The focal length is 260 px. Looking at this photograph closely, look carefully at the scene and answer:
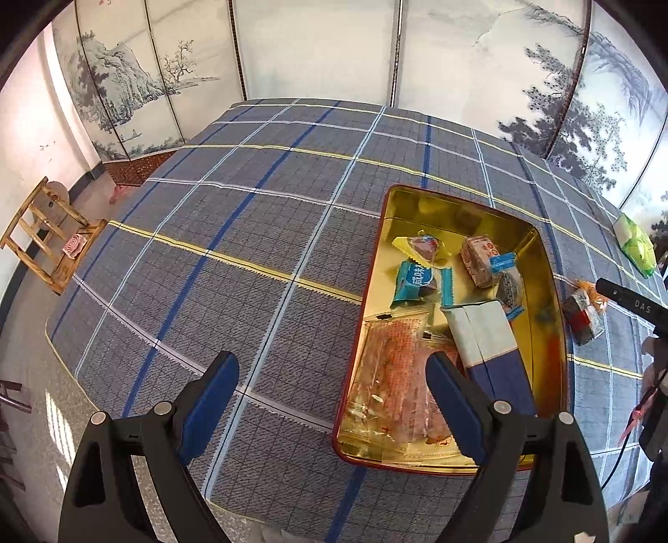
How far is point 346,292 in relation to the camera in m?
0.226

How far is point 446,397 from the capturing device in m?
0.082

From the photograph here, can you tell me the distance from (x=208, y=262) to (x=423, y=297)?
211mm

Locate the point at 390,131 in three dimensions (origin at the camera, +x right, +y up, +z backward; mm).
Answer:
(105, 275, -398)

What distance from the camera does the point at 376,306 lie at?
0.712 ft

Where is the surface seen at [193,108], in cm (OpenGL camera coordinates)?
(-59.2, 74.4, -78.3)

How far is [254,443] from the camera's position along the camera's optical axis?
0.158 metres

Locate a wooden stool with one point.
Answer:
[65, 268]

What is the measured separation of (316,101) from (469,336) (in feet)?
1.927

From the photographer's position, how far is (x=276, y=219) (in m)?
0.272

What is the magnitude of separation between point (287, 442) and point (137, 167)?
1.745 meters

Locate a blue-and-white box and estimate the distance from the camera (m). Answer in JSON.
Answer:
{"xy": [484, 338], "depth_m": 0.168}

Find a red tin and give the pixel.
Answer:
[559,334]

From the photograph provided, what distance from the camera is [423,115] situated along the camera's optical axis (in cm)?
45.8

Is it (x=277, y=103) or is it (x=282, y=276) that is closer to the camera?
(x=282, y=276)

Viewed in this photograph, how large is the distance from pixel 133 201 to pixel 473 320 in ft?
1.618

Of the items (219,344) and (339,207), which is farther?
(339,207)

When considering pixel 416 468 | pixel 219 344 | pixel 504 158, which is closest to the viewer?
pixel 416 468

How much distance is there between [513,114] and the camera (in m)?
0.455

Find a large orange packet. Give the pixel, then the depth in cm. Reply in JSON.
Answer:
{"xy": [392, 376], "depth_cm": 15.4}

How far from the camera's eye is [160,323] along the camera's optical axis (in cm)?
20.8
